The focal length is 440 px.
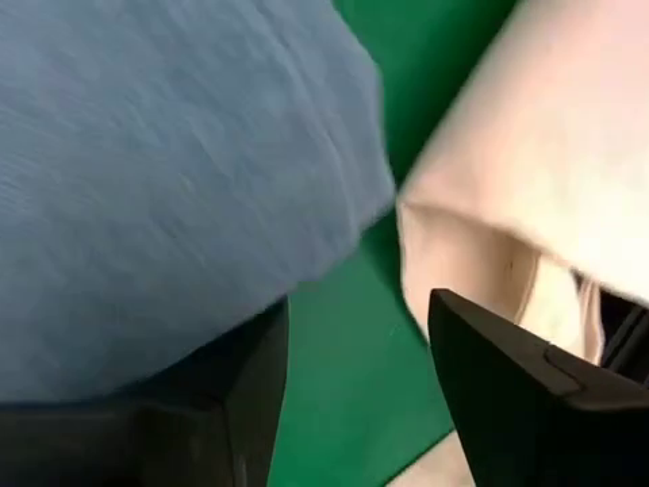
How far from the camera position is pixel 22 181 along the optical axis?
83 mm

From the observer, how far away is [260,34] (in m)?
0.099

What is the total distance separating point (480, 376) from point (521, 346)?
0.42 inches

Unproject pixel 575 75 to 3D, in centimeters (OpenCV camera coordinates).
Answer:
(7.9, -5.3, 13.9)

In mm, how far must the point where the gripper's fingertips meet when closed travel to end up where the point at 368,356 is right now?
40

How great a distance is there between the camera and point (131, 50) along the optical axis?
0.089 metres

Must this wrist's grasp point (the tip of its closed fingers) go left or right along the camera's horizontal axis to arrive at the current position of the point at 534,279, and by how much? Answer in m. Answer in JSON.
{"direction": "right", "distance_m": 0.061}

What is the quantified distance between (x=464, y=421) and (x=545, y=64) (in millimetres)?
106

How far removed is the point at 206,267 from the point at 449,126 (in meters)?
0.080

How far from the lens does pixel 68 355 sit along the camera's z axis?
0.303 ft

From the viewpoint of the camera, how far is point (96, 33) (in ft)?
0.279

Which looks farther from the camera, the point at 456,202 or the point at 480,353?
the point at 456,202

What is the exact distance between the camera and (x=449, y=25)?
13.3 centimetres

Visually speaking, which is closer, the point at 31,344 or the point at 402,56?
the point at 31,344

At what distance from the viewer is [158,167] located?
95 mm

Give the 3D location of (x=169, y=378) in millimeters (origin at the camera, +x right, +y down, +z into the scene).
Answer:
(-23, 20, 64)

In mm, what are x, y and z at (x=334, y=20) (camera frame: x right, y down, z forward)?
(2, -56, 110)

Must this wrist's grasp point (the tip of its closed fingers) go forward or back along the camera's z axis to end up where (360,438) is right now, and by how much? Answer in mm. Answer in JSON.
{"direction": "forward", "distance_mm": 40}

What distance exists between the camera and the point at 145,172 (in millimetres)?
94

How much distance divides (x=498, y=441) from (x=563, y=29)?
0.121 meters

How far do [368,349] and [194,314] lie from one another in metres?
0.063

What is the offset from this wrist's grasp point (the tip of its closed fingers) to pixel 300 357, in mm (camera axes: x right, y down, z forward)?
(-16, 15, 21)

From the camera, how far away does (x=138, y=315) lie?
9.8cm

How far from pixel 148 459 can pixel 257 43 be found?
0.089 metres
